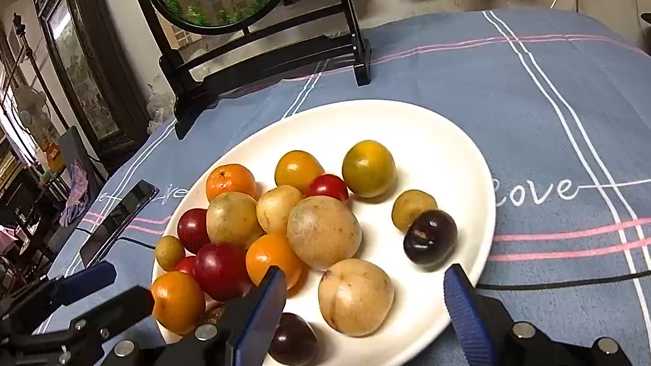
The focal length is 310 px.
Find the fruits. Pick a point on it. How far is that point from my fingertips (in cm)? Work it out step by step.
Where the fingertips would meet: at (369, 276), depth ≈ 12.9 cm
Fruits: at (323, 234), depth ≈ 16.6 cm
Forward = object depth − fingertip depth = 16.6 − 12.9 = 3.7 cm
Right of the fingertips ≈ -2.5 cm
Down from the fingertips ≈ -1.3 cm
Total distance = √(forward² + right² + down²) = √(3.7² + (-2.5)² + (-1.3)²) = 4.7 cm
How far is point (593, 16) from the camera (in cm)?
73.7
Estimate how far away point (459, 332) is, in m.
0.095
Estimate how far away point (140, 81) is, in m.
1.242
